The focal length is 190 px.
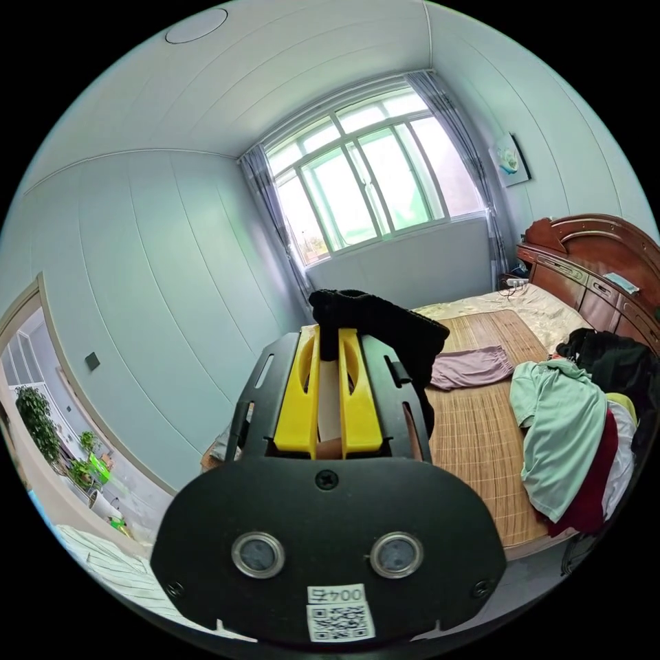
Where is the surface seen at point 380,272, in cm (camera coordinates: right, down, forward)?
(72.7, -88.7, 262.0)

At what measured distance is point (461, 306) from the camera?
60.83 inches

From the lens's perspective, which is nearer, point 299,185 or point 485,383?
point 485,383

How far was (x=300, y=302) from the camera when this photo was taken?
3262 millimetres

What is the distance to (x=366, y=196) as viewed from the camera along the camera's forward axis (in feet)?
7.39

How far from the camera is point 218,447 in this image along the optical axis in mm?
960

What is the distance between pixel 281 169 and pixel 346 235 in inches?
62.52

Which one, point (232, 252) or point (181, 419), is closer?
point (181, 419)

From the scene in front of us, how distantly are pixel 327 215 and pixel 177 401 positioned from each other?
309.5 cm

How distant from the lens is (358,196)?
2304 mm

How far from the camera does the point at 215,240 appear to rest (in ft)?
6.51

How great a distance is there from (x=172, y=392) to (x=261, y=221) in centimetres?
272.4

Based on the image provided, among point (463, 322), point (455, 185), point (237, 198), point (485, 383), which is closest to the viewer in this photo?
point (485, 383)

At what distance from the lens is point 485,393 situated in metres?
0.74

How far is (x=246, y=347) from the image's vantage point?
7.476ft

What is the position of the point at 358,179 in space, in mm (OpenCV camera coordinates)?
(399, -2160, 2160)

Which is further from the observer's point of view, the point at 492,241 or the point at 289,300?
the point at 289,300

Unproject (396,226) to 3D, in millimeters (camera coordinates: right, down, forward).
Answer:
(927, -1503, 2343)

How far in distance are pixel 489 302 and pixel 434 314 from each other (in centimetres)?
56.5

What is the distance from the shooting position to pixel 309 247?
2.94 metres

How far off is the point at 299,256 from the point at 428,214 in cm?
208.2

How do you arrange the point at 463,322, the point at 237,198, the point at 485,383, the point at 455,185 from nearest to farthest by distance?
the point at 485,383 < the point at 463,322 < the point at 455,185 < the point at 237,198

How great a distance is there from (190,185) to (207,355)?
215.7cm
